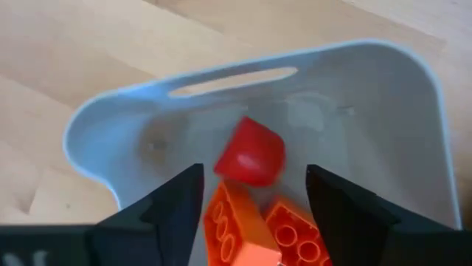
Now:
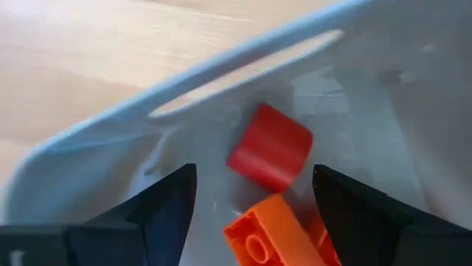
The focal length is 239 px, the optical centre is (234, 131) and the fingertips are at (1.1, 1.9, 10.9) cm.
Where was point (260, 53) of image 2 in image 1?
[246, 69]
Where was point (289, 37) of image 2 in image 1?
[266, 64]
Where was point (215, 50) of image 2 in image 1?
[218, 59]
